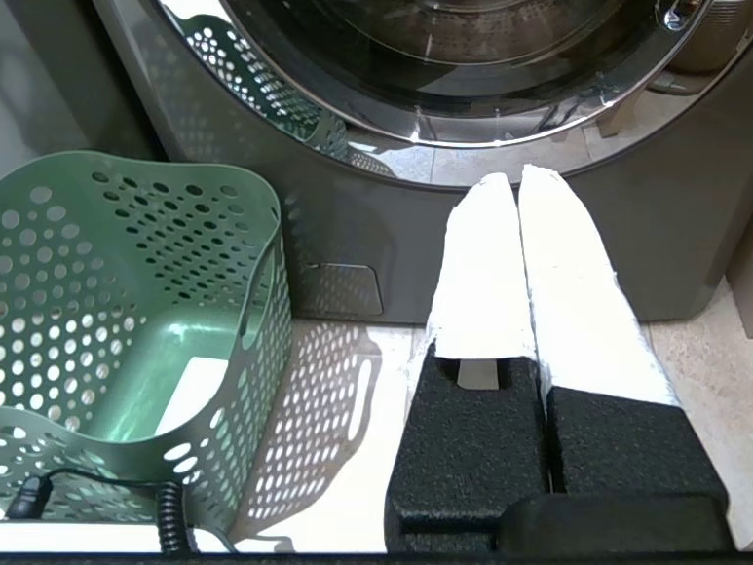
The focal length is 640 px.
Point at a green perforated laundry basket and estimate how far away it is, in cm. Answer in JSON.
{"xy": [130, 253], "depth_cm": 79.0}
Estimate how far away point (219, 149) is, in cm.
65.8
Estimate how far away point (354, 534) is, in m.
0.705
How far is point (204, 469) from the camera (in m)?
0.596
